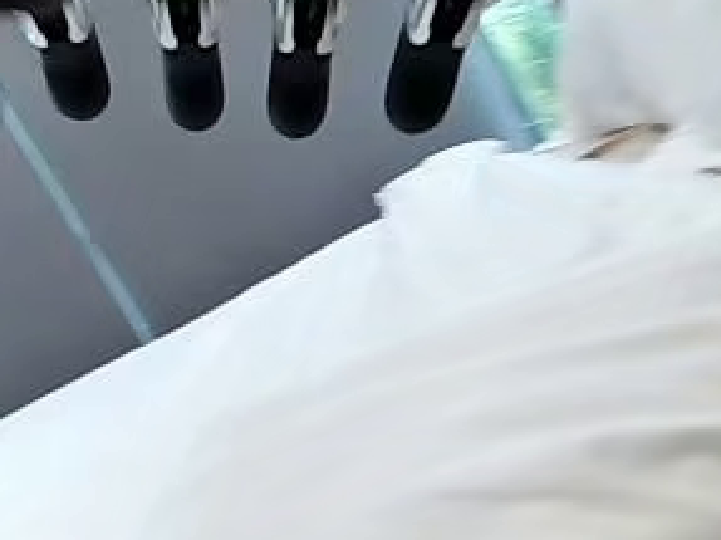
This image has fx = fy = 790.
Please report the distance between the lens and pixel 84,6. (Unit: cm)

15.3

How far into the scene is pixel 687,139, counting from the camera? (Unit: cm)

69.1

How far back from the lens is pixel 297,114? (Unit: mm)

187

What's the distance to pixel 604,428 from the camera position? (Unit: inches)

11.1

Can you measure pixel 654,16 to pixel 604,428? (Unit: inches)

21.0

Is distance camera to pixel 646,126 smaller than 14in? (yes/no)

No

